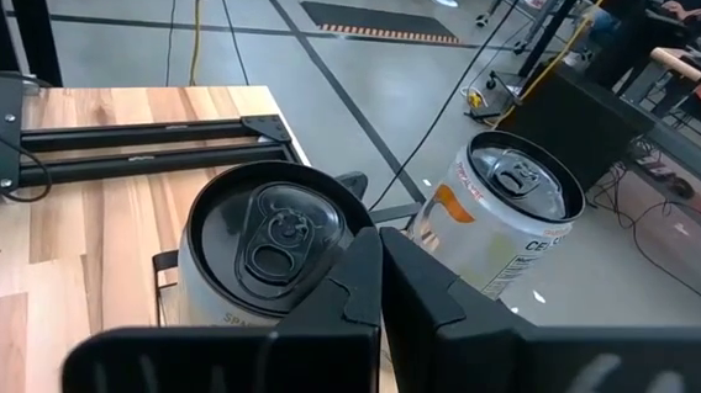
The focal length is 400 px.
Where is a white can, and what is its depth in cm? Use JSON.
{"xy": [502, 208], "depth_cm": 15.5}
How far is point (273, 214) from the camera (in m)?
0.132
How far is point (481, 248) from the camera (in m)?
0.165
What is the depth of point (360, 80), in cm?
254.4
